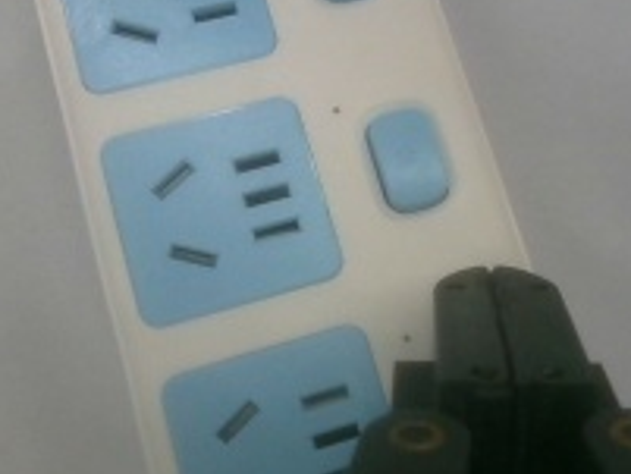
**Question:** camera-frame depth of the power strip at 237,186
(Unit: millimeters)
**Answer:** Estimated at 120 millimeters.

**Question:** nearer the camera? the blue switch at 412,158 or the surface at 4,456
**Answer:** The blue switch at 412,158 sits closer.

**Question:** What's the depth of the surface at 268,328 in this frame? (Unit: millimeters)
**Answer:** Estimated at 114 millimeters.

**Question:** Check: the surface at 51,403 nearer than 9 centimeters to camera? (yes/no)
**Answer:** No.

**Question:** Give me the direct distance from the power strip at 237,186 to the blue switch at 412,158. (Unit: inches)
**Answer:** Somewhere around 1.2 inches.

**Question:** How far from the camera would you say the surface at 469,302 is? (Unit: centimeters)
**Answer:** Looks like 8.5 centimeters.

